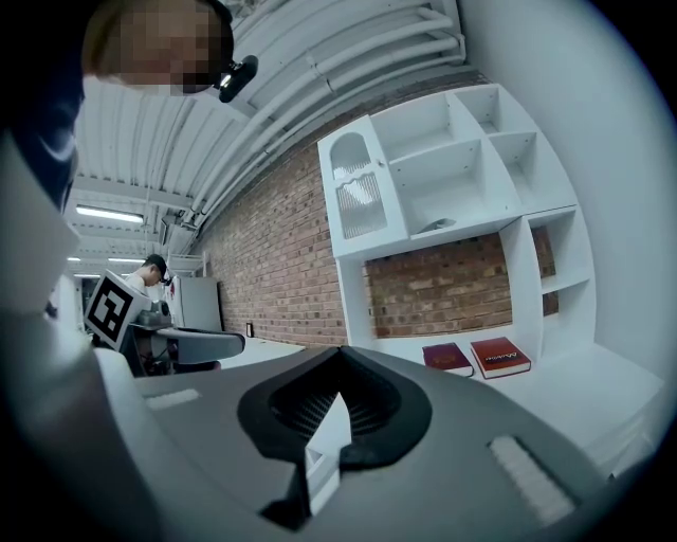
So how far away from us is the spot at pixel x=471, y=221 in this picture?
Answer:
Somewhere near 1.4 ft.
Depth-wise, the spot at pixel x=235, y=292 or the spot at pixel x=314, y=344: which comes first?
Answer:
the spot at pixel x=314, y=344
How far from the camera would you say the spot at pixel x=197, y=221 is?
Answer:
That's 7.1 ft.
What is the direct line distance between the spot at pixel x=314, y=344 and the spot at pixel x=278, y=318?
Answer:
My estimate is 1.4 ft.
